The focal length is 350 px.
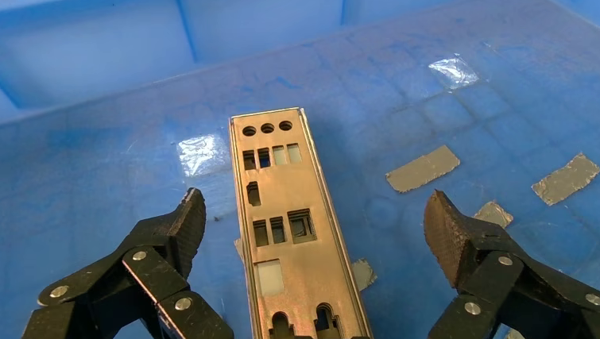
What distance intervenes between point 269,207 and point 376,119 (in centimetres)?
10.6

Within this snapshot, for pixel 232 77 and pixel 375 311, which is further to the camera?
pixel 232 77

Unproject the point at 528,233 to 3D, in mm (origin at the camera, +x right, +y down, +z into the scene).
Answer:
(119, 33, 179)

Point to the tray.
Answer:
[80, 59]

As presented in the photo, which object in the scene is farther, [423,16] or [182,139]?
[423,16]

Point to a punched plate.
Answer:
[294,234]

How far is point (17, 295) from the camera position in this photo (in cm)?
17.4

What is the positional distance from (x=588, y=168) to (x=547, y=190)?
0.033 meters

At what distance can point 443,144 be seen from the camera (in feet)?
0.720

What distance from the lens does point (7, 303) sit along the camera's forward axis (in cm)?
17.1

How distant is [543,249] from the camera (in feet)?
0.567

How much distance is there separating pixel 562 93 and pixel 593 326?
0.213 meters

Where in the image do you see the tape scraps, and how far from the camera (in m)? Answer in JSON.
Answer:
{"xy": [421, 167], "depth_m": 0.209}

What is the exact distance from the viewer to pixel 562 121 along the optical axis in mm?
225

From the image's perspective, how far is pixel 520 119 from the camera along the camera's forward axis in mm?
229

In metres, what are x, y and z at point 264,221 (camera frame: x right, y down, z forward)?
(-0.018, 0.025, 0.169)

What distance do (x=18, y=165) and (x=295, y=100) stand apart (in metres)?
0.190

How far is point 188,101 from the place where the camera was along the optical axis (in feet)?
0.832

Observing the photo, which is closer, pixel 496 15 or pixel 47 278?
pixel 47 278

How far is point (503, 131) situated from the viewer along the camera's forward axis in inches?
8.81
